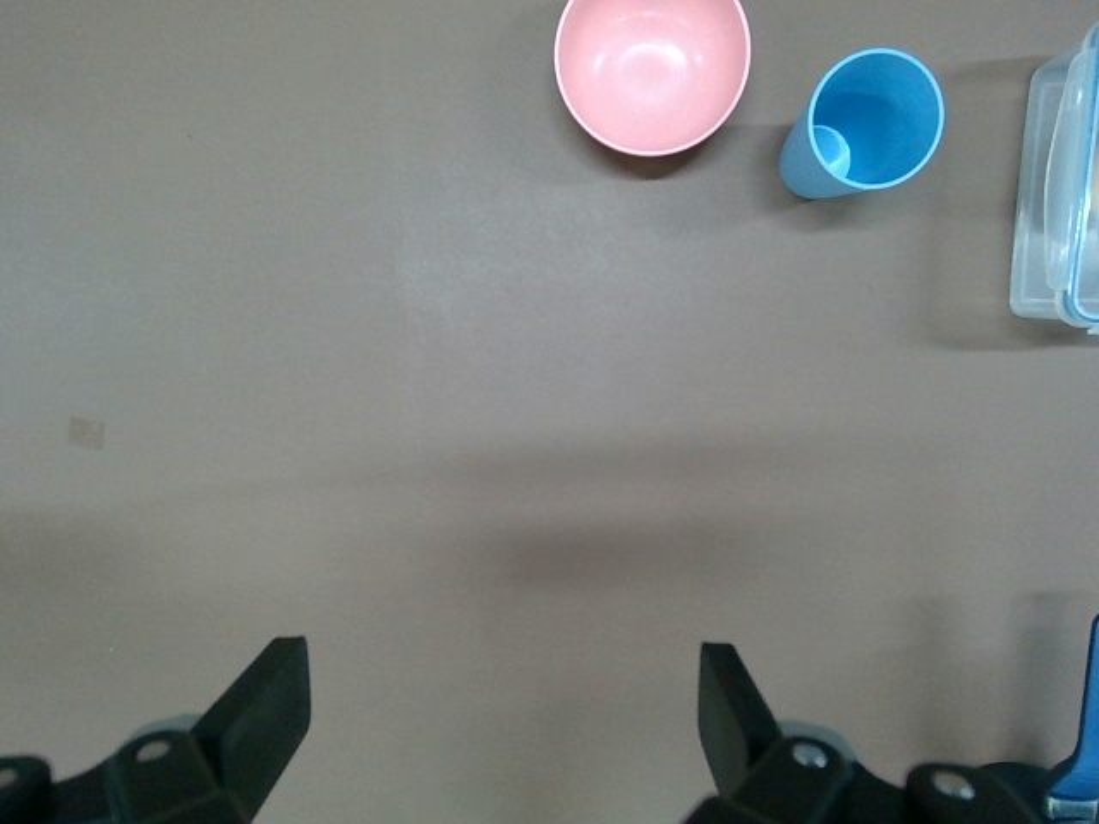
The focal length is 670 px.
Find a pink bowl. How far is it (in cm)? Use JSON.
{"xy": [649, 69], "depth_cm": 49.1}
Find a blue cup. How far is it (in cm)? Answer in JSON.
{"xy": [868, 129], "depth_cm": 46.9}
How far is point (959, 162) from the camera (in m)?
0.502
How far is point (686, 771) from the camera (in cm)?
57.9
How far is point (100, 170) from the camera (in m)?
0.527
